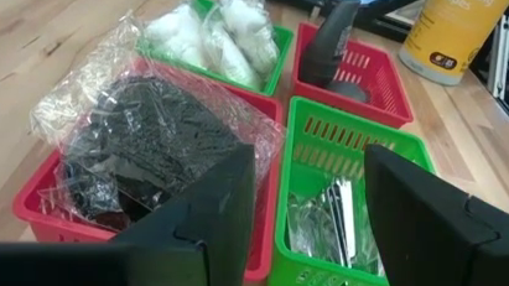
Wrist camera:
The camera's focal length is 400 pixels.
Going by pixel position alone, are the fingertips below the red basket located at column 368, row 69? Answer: Yes.
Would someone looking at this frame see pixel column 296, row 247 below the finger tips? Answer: Yes.
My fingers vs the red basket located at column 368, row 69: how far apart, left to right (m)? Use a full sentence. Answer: The TCP must translate sideways to align with the red basket located at column 368, row 69, by 0.095 m to the right.
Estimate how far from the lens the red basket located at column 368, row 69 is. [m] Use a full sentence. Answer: In this image, the depth of the red basket located at column 368, row 69 is roughly 0.478 m.
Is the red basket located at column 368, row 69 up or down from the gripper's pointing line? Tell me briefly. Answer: Shift down.
